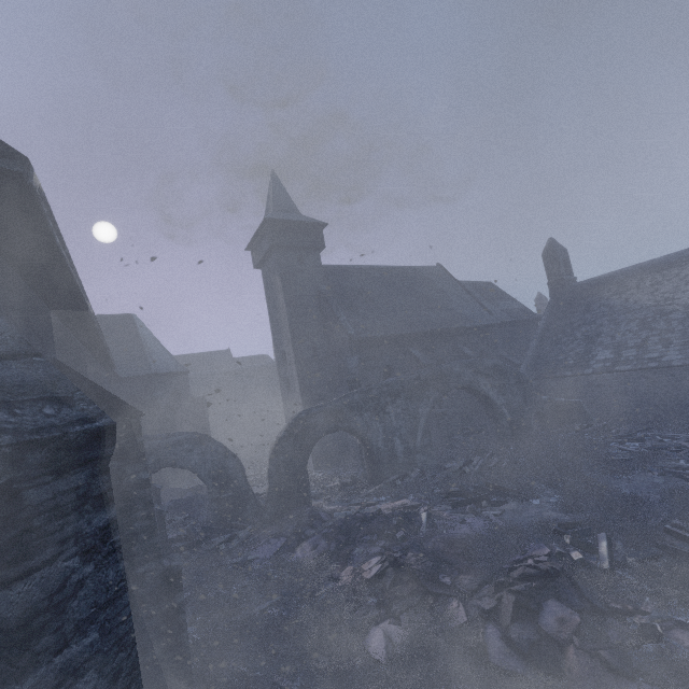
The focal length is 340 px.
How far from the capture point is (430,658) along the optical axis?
223 inches

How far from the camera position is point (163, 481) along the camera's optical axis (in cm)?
2083

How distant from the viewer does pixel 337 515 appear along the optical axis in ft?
38.7

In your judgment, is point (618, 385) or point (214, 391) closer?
point (618, 385)

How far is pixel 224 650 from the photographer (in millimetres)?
6508

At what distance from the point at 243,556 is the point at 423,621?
6403mm

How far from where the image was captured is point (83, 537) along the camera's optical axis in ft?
6.72

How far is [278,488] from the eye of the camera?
12.9 m

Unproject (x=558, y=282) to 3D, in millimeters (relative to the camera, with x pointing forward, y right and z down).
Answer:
(26797, 16622, -4815)

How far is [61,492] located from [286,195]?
2459 cm

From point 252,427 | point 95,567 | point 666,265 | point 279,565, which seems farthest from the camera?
point 252,427

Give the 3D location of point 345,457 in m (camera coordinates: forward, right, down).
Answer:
(20.73, 0.03, 6.77)

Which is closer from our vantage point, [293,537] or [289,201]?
[293,537]

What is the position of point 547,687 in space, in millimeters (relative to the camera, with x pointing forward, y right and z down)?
(4918, 2897, 4895)

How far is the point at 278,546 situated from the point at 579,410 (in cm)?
1719

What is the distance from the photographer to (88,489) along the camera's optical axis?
2148 mm

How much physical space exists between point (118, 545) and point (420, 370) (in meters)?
15.4

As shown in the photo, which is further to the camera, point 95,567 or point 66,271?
point 66,271

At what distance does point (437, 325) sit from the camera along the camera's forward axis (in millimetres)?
23125

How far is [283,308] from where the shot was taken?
69.3 ft

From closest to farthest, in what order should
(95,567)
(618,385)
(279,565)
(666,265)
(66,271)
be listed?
(95,567), (66,271), (279,565), (618,385), (666,265)

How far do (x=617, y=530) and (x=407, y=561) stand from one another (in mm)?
5571

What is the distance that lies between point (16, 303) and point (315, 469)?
1725 cm
